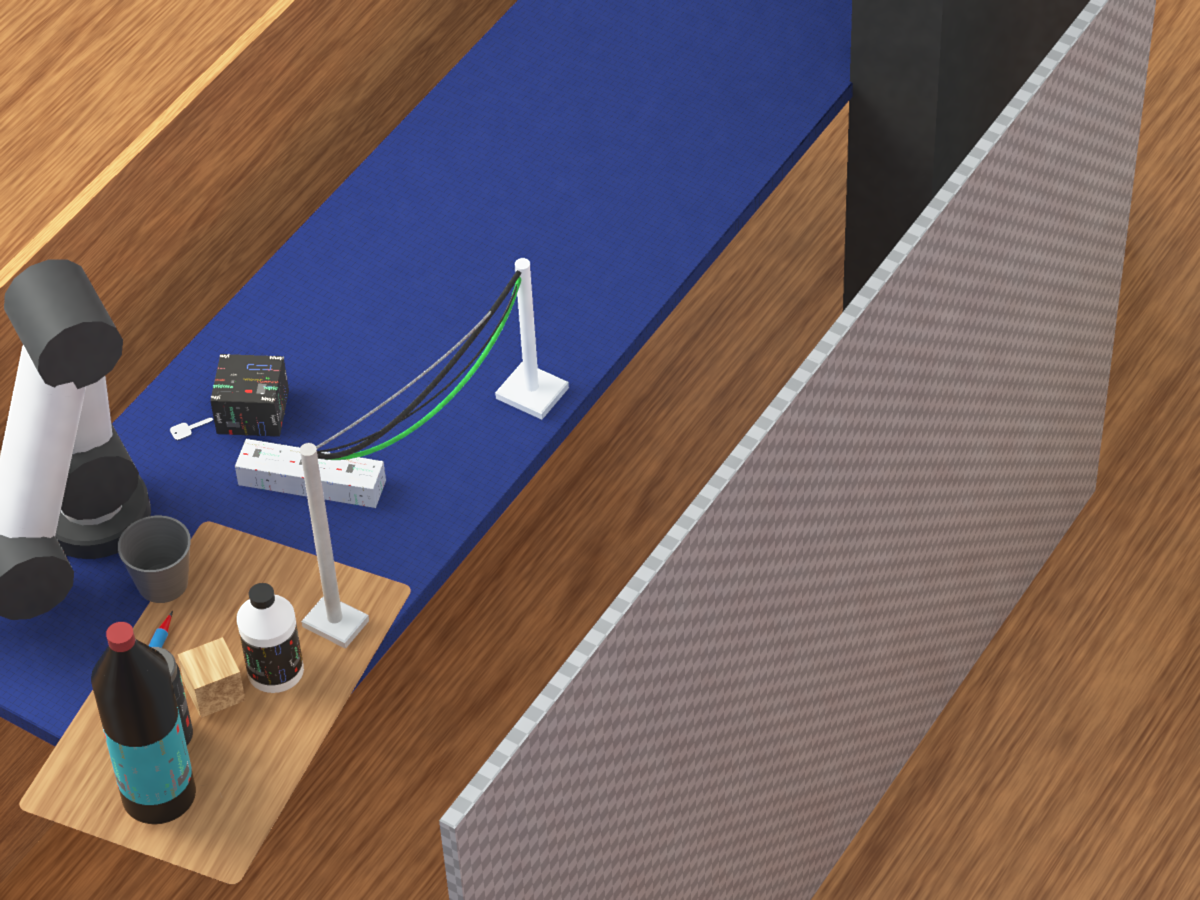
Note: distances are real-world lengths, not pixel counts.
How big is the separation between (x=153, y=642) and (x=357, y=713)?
3.503 ft

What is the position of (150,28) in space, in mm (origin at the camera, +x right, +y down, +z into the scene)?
(-838, -786, 6042)

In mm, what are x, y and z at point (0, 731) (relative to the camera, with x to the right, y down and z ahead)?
(-857, 403, 4634)

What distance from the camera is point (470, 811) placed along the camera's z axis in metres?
3.457

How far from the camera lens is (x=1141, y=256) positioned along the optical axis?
556.7 cm

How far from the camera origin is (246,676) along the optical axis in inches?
154.81

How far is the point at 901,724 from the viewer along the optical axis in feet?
15.707

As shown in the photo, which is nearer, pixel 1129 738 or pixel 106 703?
pixel 106 703

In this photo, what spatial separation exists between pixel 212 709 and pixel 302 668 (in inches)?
4.72

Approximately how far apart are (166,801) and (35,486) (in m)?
0.414

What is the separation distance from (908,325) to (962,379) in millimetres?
312

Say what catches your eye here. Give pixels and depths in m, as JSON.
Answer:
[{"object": "cup", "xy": [157, 557], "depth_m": 4.040}, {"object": "block", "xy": [211, 677], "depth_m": 3.861}]

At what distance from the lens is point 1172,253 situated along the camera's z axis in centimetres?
556.9

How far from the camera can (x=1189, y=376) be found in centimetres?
538.3

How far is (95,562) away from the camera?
4058 mm

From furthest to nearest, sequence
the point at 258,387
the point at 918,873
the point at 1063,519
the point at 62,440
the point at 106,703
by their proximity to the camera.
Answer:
the point at 1063,519 > the point at 918,873 > the point at 258,387 > the point at 62,440 > the point at 106,703

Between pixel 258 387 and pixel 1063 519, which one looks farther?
pixel 1063 519

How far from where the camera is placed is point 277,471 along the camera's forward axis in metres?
4.095
